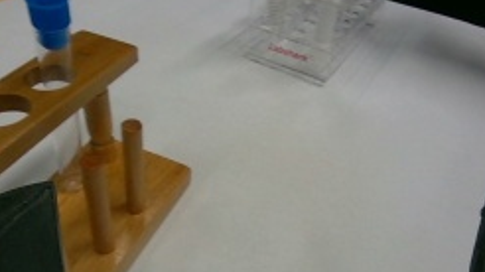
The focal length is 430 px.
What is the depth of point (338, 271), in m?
0.234
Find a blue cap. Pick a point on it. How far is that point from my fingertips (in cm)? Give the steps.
Where the fingertips would meet: pixel (266, 208), depth ≈ 11.2 cm
Blue cap: pixel (48, 4), depth ≈ 16.3 cm
Ahead = object depth - fingertip depth = 16.3 - 11.2 = 5.1 cm
Right of the fingertips ≈ -7.9 cm
Down from the fingertips ≈ -7.5 cm
Straight-line distance = sqrt(ahead^2 + right^2 + down^2) = sqrt(5.1^2 + (-7.9)^2 + (-7.5)^2) = 12.0 cm
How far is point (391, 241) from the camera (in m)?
0.253
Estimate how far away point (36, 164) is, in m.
0.272
